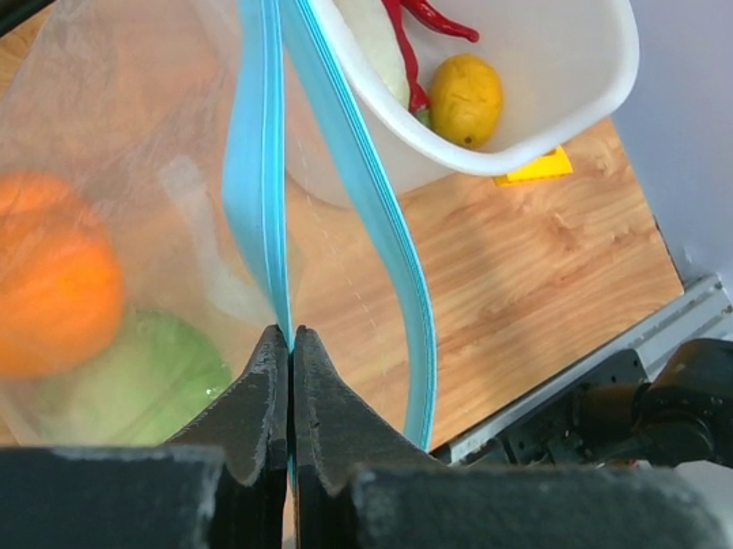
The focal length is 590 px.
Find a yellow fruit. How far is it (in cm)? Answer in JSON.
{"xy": [465, 93], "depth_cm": 48.0}
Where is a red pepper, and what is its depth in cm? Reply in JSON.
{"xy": [429, 15], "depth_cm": 51.3}
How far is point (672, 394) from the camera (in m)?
0.417
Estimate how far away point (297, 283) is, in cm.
41.9
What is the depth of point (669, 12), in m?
0.641
